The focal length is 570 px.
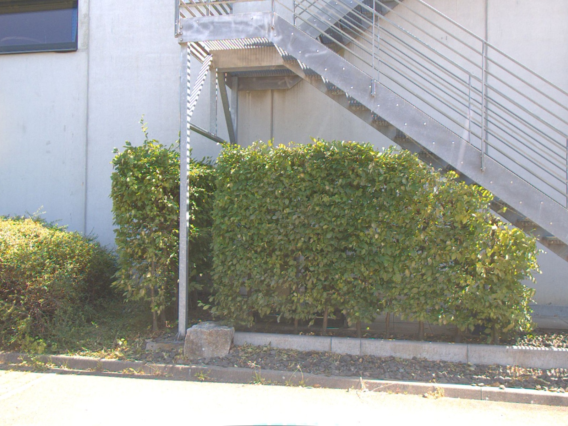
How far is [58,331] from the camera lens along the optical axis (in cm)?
591

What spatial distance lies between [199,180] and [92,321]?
2039 mm

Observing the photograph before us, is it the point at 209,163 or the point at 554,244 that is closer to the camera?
the point at 554,244

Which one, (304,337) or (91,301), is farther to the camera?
(91,301)

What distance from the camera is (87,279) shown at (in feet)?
22.5

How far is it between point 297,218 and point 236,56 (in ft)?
7.91

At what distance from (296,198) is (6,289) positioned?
3.85m

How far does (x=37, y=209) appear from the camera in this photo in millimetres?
8759

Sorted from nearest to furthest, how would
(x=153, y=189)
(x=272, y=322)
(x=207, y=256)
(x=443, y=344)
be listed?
(x=443, y=344), (x=153, y=189), (x=272, y=322), (x=207, y=256)

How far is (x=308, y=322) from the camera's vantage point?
6513mm

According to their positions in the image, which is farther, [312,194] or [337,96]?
[337,96]

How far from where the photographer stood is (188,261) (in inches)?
236

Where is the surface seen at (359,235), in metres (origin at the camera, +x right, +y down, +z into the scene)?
(0.73, 0.21, 5.62)

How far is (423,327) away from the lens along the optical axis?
5.99m

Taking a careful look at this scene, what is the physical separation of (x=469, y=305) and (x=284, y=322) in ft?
6.86

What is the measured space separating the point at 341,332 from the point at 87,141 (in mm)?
4893

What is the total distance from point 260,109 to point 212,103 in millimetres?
714

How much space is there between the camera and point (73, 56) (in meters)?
8.71

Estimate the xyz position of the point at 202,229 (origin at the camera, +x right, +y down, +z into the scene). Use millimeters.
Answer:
(-905, 174, 6378)

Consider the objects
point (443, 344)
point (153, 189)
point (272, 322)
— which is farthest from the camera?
point (272, 322)

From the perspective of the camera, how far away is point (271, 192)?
570 cm

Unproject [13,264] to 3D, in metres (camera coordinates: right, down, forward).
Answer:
(-2.85, 0.52, 5.95)

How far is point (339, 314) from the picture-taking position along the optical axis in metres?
6.42
